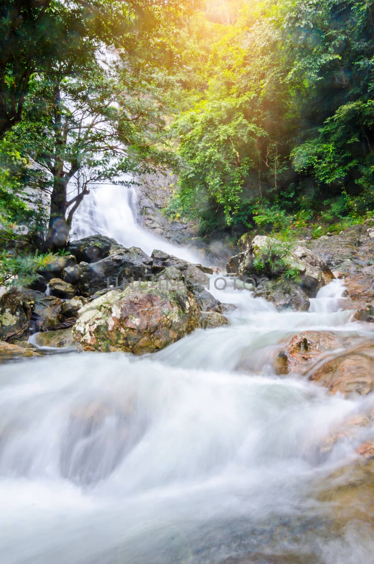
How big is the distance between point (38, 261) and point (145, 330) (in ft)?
5.90

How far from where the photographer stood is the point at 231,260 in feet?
34.3

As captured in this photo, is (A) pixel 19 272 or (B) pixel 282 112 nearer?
(A) pixel 19 272

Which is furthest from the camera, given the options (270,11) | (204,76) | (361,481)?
(204,76)

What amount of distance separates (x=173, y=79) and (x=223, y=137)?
517 cm

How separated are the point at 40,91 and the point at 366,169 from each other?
12.2m

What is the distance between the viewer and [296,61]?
10.8 m

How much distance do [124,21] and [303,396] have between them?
526 cm

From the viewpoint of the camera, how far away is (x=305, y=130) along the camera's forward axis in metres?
13.8

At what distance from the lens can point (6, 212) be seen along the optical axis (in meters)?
6.33

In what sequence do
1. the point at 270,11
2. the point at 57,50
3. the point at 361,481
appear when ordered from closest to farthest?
the point at 361,481 → the point at 57,50 → the point at 270,11

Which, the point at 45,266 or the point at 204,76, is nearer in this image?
the point at 45,266

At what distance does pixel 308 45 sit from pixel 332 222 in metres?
6.98

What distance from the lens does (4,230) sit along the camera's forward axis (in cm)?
622

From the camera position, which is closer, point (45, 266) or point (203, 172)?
point (45, 266)

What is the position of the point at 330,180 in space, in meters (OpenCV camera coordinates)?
(6.35, -4.49, 12.23)

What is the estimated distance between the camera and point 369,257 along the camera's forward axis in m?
8.46

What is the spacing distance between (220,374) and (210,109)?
13300mm

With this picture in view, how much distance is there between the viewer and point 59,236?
29.5ft

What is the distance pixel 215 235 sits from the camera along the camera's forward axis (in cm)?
1691

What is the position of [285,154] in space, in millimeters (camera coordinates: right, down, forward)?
(5196, -6702, 14547)

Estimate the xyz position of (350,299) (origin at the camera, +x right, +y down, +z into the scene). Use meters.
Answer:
(3.79, 0.40, 6.40)

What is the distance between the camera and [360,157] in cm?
1216
